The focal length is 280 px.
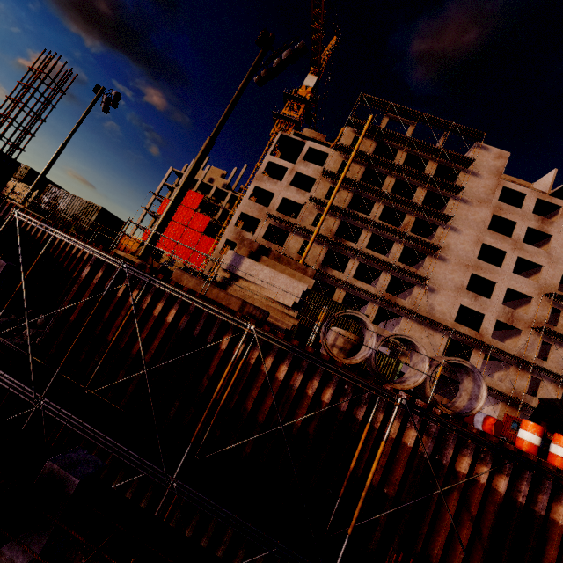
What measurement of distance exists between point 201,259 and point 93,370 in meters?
51.2

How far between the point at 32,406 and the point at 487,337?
123 ft

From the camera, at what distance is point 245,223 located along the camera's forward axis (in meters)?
40.4

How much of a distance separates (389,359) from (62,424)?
943 inches

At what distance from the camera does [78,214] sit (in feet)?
68.1

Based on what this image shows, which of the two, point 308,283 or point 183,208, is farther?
point 183,208

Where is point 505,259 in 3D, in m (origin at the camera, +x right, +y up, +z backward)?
(25.72, 2.48, -32.34)

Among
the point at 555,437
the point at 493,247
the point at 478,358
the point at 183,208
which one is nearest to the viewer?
the point at 555,437

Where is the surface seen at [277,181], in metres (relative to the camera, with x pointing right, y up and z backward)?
(-0.51, 12.96, -36.53)

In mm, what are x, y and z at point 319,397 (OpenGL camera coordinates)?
(1140, -3445, -8383)

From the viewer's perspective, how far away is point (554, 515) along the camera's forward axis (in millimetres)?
7316

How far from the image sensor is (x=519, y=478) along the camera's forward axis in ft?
24.8

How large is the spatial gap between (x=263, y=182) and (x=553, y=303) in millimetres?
36168

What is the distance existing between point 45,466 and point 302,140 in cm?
4050

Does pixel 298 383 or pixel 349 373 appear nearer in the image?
pixel 349 373

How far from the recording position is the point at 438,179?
109ft

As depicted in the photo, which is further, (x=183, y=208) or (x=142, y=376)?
(x=183, y=208)

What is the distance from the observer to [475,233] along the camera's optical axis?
3325 centimetres

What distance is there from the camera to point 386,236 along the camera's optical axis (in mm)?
33906

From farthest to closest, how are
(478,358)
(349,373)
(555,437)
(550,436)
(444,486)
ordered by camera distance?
(478,358)
(550,436)
(555,437)
(444,486)
(349,373)

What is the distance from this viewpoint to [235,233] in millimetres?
35344

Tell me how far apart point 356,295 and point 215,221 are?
3982cm

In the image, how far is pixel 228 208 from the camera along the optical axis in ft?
221
